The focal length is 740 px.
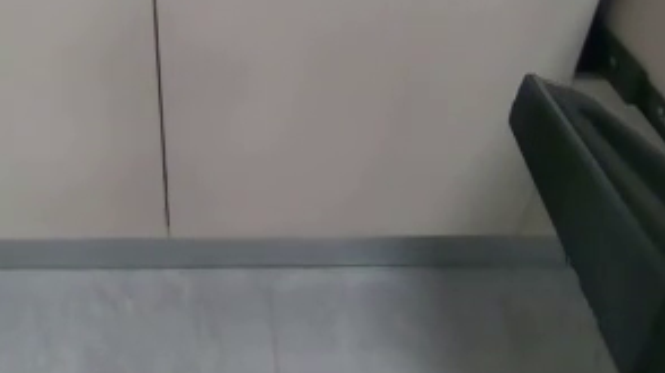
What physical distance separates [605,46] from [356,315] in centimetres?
41.7

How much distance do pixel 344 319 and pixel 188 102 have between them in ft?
1.185

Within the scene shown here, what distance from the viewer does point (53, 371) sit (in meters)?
0.823

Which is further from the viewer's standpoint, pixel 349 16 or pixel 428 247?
pixel 428 247

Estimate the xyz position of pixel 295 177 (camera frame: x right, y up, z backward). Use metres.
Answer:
(-0.045, 0.011, -0.812)

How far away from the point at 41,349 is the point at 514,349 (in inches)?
22.09

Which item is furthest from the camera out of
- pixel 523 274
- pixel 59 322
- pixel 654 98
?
pixel 523 274

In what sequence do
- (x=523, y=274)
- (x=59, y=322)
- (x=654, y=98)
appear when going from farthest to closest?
(x=523, y=274)
(x=59, y=322)
(x=654, y=98)

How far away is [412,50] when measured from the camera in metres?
0.718

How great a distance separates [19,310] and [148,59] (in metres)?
0.397

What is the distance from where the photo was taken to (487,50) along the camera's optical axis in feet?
2.406

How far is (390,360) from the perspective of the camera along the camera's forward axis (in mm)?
906

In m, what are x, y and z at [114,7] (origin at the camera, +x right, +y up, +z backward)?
(-0.196, 0.160, -0.629)

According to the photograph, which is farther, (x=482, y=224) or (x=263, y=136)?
(x=482, y=224)

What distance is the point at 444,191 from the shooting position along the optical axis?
859mm

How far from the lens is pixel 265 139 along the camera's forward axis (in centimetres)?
76.6

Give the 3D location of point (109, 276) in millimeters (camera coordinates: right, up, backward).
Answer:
(-287, -116, -920)

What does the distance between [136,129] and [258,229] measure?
0.203 metres

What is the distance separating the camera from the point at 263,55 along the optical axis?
69.3 centimetres

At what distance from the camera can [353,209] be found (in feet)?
2.818

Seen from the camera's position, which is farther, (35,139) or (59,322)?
(59,322)

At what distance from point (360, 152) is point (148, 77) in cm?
24.2

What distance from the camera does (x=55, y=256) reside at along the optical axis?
0.907 meters
